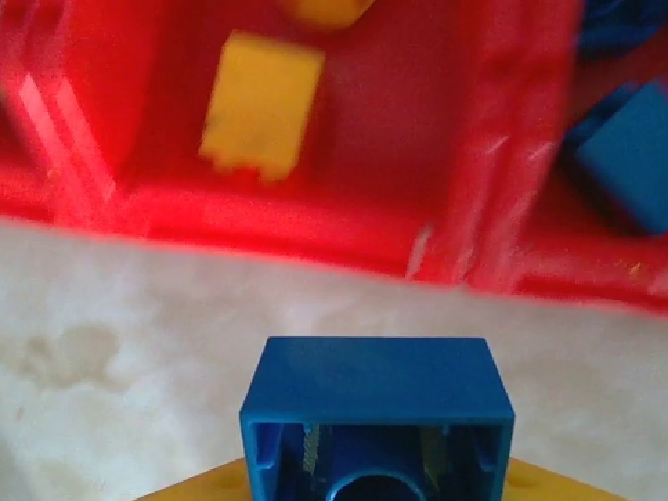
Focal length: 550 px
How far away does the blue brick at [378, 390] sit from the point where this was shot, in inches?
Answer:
Roughly 2.7 inches
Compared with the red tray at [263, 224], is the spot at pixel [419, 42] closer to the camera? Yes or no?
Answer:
No
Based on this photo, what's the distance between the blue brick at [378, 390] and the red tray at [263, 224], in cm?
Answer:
Roughly 11.2 centimetres
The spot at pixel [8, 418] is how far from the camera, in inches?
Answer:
Roughly 8.9 inches
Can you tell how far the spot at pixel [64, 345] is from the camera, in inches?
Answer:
Roughly 8.8 inches
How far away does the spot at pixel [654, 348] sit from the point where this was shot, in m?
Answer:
Roughly 0.197 metres
